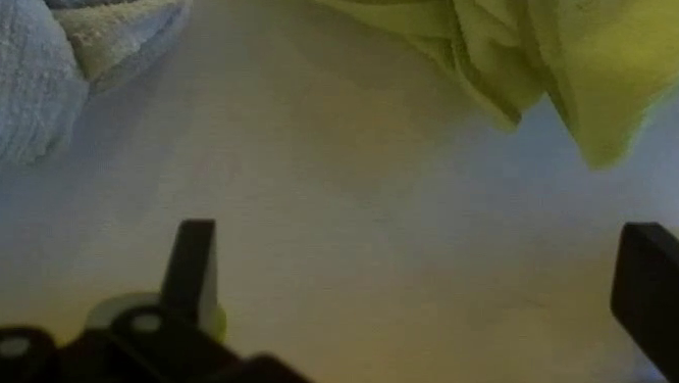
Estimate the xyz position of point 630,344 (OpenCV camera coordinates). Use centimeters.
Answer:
(14.1, 7.4, 38.4)

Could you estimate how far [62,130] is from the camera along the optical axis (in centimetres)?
27.3

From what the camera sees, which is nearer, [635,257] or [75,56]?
[635,257]

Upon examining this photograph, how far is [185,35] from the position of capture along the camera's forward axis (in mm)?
307

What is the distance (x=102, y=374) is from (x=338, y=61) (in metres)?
0.232

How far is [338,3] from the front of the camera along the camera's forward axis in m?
0.304

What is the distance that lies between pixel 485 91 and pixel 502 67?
0.038ft

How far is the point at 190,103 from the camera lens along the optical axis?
0.313 meters

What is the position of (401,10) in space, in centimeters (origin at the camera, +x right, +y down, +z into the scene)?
(2.5, -7.5, 31.0)

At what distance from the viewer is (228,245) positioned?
328mm

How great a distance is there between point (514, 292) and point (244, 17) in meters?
0.180

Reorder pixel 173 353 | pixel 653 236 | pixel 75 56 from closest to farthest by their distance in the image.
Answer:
pixel 173 353
pixel 653 236
pixel 75 56

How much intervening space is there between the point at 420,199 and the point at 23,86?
178 mm

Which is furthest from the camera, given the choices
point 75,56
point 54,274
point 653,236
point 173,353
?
point 54,274

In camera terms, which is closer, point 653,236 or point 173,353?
point 173,353

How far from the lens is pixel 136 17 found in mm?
265

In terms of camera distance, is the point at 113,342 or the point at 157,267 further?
the point at 157,267

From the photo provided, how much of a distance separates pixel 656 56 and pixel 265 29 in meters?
0.151

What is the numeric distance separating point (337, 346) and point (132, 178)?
0.398 ft

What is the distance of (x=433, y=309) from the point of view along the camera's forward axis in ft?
1.169

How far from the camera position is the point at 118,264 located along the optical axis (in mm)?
318

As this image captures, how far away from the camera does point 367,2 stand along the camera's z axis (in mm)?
304

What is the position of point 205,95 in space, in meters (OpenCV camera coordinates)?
(-0.057, -0.041, 0.314)
